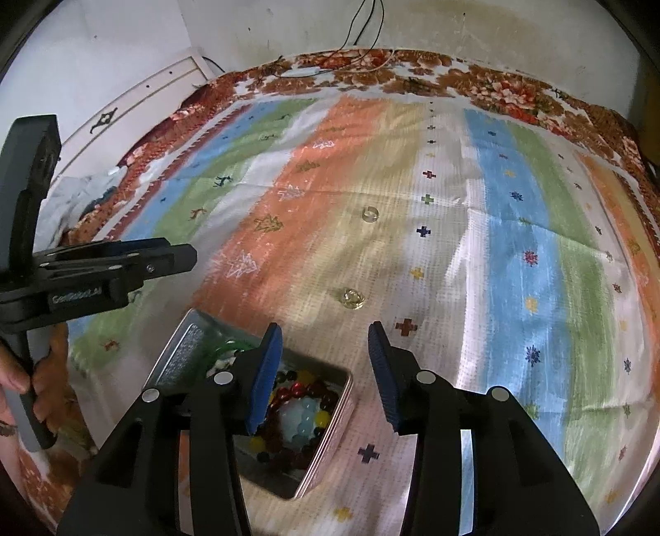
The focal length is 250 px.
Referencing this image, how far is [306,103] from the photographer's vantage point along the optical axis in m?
0.57

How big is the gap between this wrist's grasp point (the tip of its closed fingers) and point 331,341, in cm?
9.6

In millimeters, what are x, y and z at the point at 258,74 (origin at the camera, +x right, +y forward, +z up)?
(-290, 784, 807)

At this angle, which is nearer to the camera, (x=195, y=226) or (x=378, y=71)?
(x=195, y=226)

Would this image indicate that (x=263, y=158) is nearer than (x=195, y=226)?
No

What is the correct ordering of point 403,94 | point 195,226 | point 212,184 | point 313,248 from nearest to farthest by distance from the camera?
point 313,248 < point 195,226 < point 212,184 < point 403,94

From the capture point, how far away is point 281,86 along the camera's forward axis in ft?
2.29

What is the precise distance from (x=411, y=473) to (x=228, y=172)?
0.49 metres

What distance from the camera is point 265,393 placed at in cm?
8.1

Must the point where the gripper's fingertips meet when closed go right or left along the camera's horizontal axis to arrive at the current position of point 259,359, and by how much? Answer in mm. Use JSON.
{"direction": "left", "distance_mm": 27}

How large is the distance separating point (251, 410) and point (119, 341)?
1.013 ft

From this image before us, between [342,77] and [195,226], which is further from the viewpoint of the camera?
[342,77]

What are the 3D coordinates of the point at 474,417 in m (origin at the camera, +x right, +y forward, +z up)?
(0.048, 0.063, -0.048)

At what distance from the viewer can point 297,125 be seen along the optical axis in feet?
1.58

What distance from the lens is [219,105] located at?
0.70 meters

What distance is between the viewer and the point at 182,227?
34.6cm

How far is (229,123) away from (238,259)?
523 mm

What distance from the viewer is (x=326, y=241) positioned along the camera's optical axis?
289 mm

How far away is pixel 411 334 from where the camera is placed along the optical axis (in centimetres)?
21.2

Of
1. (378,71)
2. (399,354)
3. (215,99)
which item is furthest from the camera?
(215,99)

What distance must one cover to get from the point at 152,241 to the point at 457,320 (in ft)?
0.91

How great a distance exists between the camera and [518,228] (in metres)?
0.26

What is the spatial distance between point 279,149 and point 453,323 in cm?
40.9

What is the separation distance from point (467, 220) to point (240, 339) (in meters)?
0.28

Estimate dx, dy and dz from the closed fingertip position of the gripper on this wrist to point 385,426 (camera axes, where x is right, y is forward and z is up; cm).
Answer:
(4.3, 3.7, -8.4)

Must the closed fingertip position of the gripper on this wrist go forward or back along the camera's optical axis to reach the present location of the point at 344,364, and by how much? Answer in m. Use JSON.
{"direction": "forward", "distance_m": 0.079}

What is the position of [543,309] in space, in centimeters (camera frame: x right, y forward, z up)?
(23.2, 19.9, -4.3)
